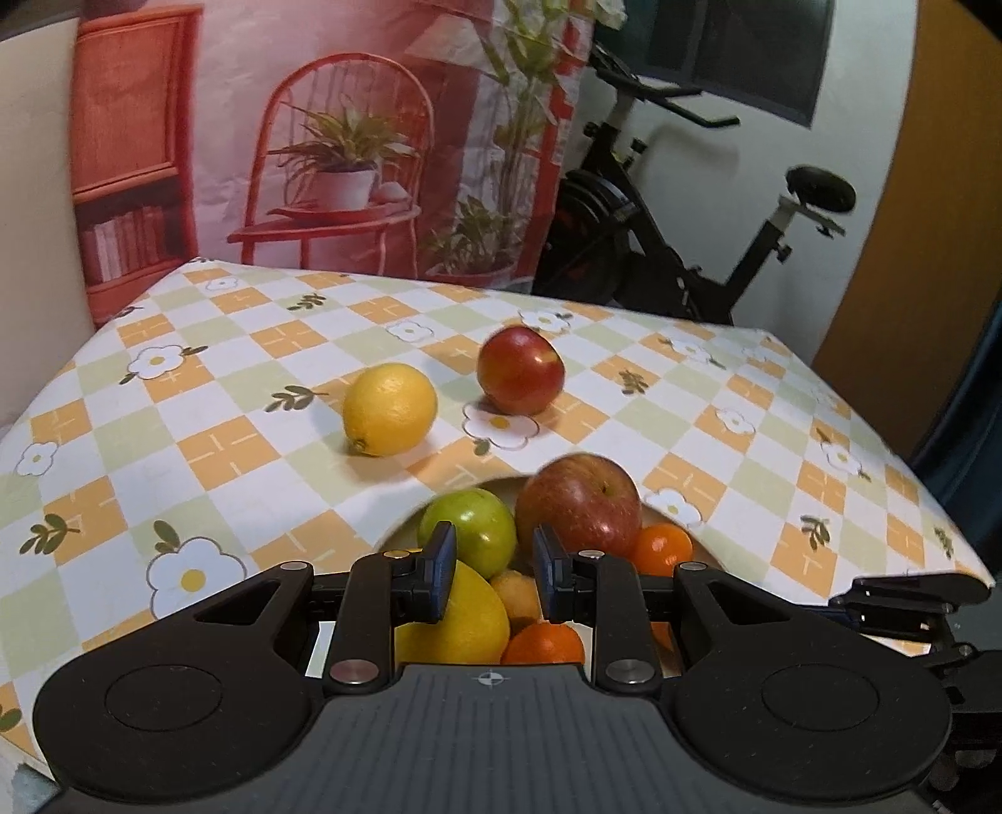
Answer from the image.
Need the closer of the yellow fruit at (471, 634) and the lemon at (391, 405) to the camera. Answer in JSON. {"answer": "yellow fruit"}
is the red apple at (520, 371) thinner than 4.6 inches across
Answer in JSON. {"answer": true}
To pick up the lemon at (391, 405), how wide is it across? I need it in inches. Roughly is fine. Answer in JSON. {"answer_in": 2}
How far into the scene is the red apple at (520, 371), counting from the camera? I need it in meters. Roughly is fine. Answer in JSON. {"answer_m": 0.31}
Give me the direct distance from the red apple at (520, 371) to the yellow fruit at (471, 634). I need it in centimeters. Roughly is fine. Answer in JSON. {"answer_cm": 19}
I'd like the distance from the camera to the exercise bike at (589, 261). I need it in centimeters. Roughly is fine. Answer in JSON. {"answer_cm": 139}
